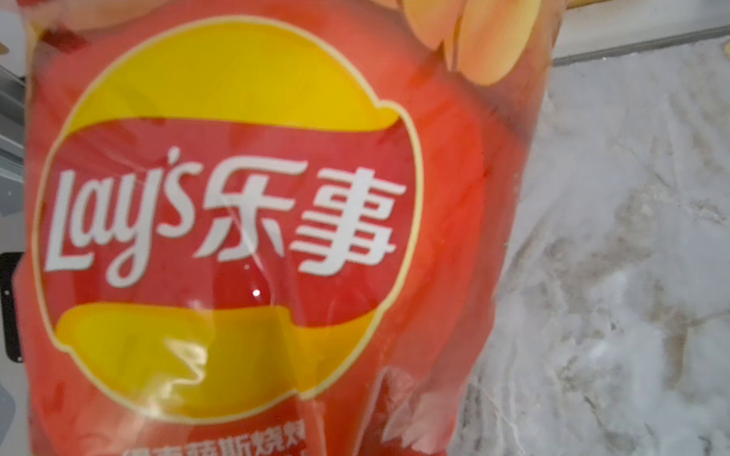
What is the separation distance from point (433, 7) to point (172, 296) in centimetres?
8.8

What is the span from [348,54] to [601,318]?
11.8 cm

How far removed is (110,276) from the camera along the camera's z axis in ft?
0.265

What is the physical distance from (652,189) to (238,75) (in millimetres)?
143

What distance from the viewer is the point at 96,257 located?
3.19 inches

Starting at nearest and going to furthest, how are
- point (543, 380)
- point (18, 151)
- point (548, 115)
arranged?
1. point (543, 380)
2. point (548, 115)
3. point (18, 151)

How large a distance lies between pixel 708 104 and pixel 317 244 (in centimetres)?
15.3

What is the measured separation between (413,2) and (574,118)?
0.290 ft

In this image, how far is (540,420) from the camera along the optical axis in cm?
13.8

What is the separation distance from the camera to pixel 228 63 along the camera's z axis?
0.299 feet

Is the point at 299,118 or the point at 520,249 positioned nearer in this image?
the point at 299,118

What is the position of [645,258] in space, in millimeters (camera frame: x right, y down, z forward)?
(95, 11, 146)

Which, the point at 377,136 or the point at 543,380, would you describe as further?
the point at 543,380

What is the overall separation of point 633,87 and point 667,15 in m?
0.030

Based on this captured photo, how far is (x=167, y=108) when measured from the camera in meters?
0.088

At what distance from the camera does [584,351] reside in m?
0.141

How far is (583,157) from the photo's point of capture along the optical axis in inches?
6.21

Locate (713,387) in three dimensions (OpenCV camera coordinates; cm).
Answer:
(11.2, 4.9, 13.4)

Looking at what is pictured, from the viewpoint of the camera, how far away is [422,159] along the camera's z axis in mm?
95

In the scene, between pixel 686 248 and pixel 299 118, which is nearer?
pixel 299 118

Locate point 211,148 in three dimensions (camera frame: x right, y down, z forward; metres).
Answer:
(-0.033, -0.015, 0.086)

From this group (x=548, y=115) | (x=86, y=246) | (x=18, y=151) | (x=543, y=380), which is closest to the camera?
(x=86, y=246)

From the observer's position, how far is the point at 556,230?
0.152 metres
